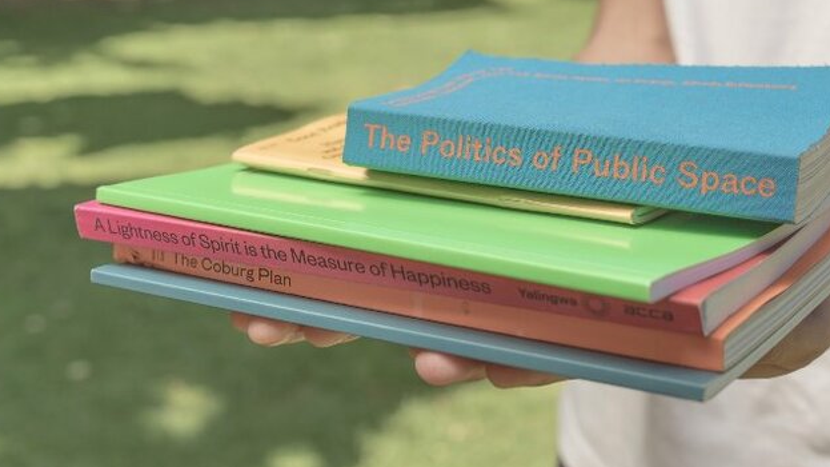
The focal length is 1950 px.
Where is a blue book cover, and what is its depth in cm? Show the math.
Location: (496, 343)
Edges: (91, 279), (810, 311)
Apparent span = sqrt((810 - 91)^2 + (311 - 279)^2) = 720 px
True span ≈ 26.5 cm
Distance = focal length * true span / apparent span = 1950 * 26.5 / 720 = 71.8 cm
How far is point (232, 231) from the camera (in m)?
0.75
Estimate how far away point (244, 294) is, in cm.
75.8
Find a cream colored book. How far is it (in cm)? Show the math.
Location: (329, 166)
Edges: (237, 150), (661, 214)
Apparent span = sqrt((661 - 237)^2 + (214 - 150)^2) = 429 px
True span ≈ 17.4 cm
Distance = focal length * true span / apparent span = 1950 * 17.4 / 429 = 79.1 cm
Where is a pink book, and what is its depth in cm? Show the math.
Location: (448, 280)
Edges: (80, 232), (768, 286)
Apparent span = sqrt((768 - 80)^2 + (286 - 232)^2) = 690 px
True span ≈ 25.4 cm
Distance = focal length * true span / apparent span = 1950 * 25.4 / 690 = 71.8 cm
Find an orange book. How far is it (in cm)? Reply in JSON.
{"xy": [557, 324], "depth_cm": 69.4}
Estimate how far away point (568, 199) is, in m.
0.73
